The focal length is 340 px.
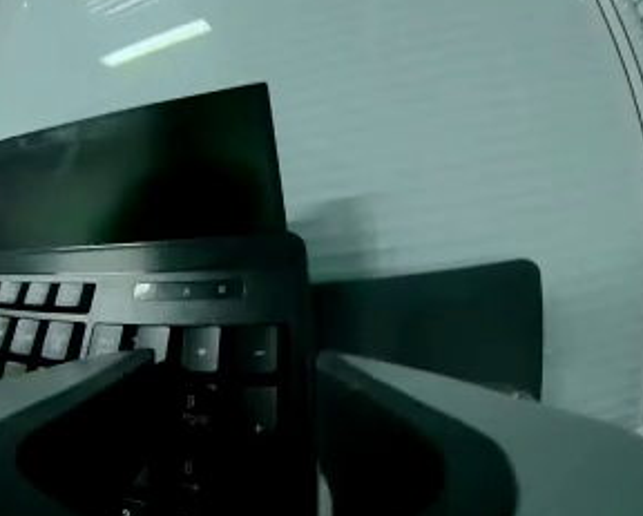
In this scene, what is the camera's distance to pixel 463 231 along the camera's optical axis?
417 mm

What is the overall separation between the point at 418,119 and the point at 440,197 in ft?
0.331

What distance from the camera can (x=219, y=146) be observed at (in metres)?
0.302

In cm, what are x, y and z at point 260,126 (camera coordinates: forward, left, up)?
(30.4, 5.6, 12.7)

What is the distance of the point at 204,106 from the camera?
29.9 centimetres

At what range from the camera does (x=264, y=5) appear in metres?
0.405

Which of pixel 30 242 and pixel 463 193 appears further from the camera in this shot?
pixel 463 193

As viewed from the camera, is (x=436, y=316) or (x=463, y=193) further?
(x=463, y=193)

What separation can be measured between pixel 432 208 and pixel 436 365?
18.0 centimetres

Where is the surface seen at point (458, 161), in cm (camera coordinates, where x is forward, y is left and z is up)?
(40.8, -17.3, 11.2)

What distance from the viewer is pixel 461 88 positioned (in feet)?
1.302

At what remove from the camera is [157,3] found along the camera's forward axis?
41.7cm

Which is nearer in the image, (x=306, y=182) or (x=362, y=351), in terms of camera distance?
(x=362, y=351)

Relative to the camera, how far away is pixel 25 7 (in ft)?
1.448

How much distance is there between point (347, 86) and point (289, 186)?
0.155 metres

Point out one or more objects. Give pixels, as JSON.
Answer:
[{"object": "keyboard", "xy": [30, 313]}]

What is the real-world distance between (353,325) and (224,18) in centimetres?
46.5

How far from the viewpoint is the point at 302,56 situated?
1.348 feet
